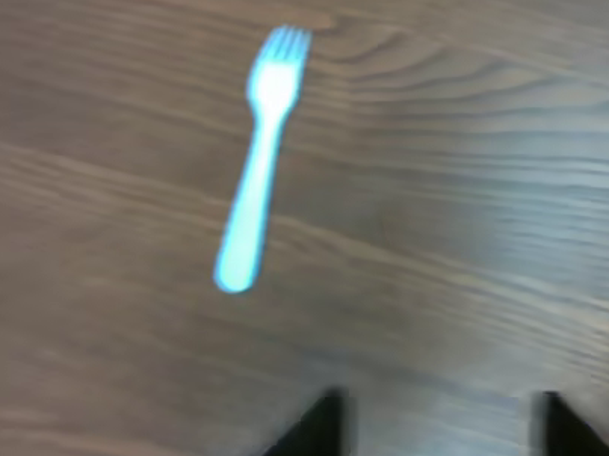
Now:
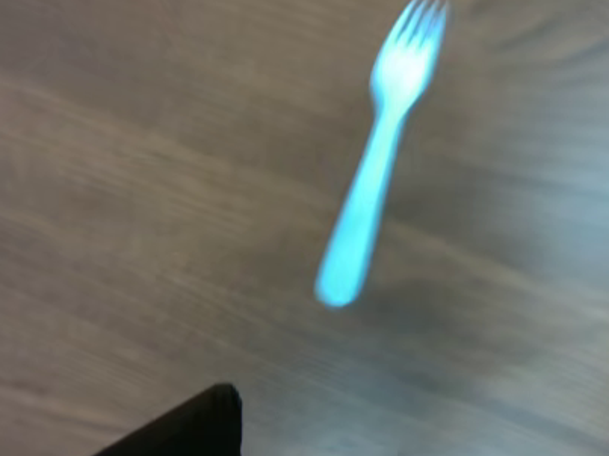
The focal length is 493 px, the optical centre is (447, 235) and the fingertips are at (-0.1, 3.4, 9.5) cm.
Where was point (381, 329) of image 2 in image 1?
[282, 312]
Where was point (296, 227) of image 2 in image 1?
[196, 226]
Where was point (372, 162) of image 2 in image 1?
[256, 164]
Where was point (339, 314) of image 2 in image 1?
[244, 303]
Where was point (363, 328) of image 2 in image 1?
[267, 312]
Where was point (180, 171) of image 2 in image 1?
[83, 184]
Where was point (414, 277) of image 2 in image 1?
[305, 262]
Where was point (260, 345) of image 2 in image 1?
[173, 334]
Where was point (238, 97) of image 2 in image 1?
[130, 117]
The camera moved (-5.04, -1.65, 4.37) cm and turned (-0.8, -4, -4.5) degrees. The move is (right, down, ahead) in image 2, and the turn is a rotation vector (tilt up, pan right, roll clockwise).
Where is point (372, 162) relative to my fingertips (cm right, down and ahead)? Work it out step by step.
Same point in image 1: (256, 164)
Lens distortion: small
With the camera's turn undone = (256, 164) rotated by (0.8, 4, 4.5) degrees = (300, 146)
Shift in x = 300 - 372 = -72 px
Pixels from centre = 300 - 447 = -147 px
Depth = (focal length * move right - pixels from centre * move ahead) / shift = (493 * (-5.04) - (-147) * 4.37) / (-72) = (-2484.72 - (-642.39)) / (-72) = -1842.33 / (-72) = 25.6 cm
Right of the camera = (x - centre x) * depth / focal length = (372 - 447) * 25.6 / 493 = -3.9 cm
Down from the camera = (y - centre y) * depth / focal length = (162 - 235) * 25.6 / 493 = -3.8 cm
Offset = (right, down, depth) - fingertips = (-3.9, -3.8, 25.6) - (-0.1, 3.4, 9.5) = (-3.8, -7.2, 16.1) cm
Between the fingers? no
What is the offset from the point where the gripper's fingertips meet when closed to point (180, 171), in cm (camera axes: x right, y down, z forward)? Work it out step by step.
Same point in image 1: (83, 184)
Lens distortion: small
With the camera's turn undone = (83, 184) rotated by (0.8, 4, 4.5) degrees = (138, 154)
Shift in x = 138 - 180 = -42 px
Pixels from centre = 138 - 447 = -309 px
Depth = (focal length * move right - pixels from centre * move ahead) / shift = (493 * (-5.04) - (-309) * 4.37) / (-42) = (-2484.72 - (-1350.33)) / (-42) = -1134.39 / (-42) = 27.0 cm
Right of the camera: about -14.8 cm
Down from the camera: about -3.6 cm
Offset = (right, down, depth) - fingertips = (-14.8, -3.6, 27.0) - (-0.1, 3.4, 9.5) = (-14.7, -7.0, 17.5) cm
Between the fingers? no
